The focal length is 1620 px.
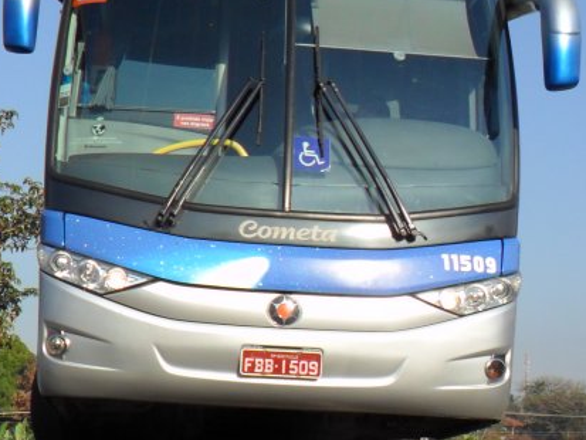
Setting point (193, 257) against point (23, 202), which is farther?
point (23, 202)

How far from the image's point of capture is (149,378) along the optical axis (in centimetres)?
803

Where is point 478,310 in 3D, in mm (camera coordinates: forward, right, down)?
(8336, 956, 463)

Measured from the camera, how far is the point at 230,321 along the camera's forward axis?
8006 millimetres

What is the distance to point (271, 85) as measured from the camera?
27.9 feet

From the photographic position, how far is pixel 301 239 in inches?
321

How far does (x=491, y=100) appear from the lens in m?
8.83

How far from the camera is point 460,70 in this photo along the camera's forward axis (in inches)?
348

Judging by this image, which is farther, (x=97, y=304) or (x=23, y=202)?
(x=23, y=202)

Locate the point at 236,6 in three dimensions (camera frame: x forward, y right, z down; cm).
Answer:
(871, -31, -115)

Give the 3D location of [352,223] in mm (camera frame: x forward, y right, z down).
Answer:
(8261, 304, 18)

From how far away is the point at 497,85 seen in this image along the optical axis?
8883 mm

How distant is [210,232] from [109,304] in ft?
2.04

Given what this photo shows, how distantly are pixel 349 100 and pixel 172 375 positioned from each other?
1.76 metres

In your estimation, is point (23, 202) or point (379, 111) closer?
point (379, 111)

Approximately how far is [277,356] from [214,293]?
44cm

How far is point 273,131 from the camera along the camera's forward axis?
841 centimetres

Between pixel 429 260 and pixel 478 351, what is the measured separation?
54cm

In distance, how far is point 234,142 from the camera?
27.5ft

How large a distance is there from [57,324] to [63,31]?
1.69m

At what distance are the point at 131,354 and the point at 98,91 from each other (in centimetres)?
148
